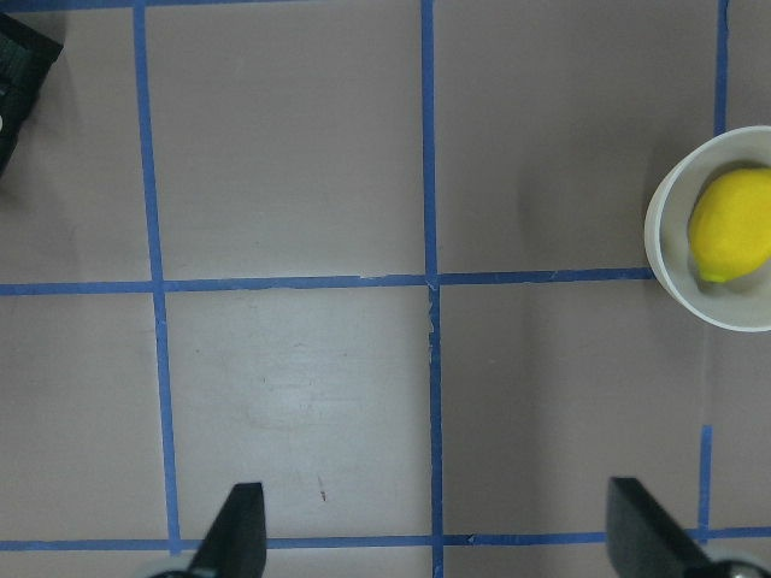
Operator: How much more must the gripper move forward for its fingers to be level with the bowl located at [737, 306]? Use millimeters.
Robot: 301
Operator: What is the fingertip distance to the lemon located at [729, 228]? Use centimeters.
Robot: 38
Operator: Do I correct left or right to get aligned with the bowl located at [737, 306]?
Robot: right
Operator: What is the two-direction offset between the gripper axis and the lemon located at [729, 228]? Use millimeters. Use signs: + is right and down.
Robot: [245, -75]
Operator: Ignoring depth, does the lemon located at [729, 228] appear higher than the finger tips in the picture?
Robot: yes
